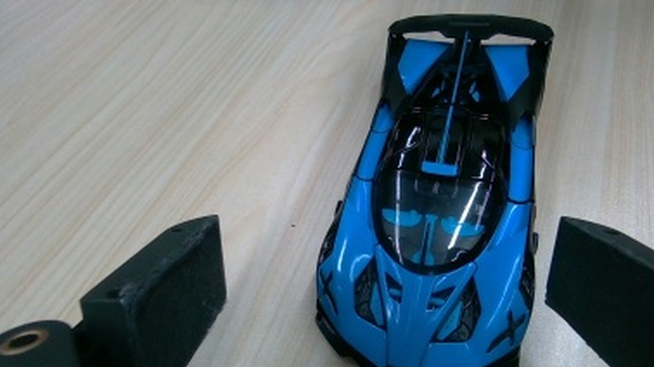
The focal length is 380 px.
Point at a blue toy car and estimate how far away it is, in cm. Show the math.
Position in the image: (424, 263)
Edge pixels: (345, 197), (533, 211)
Span in the image = √((533 - 345)² + (211 - 197)²) = 189 px
True span ≈ 6.3 cm
Depth = focal length × true span / span in the image = 380 × 6.3 / 189 = 12.7 cm
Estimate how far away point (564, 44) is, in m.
0.194
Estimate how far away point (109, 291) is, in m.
0.061
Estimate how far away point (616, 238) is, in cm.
8.0
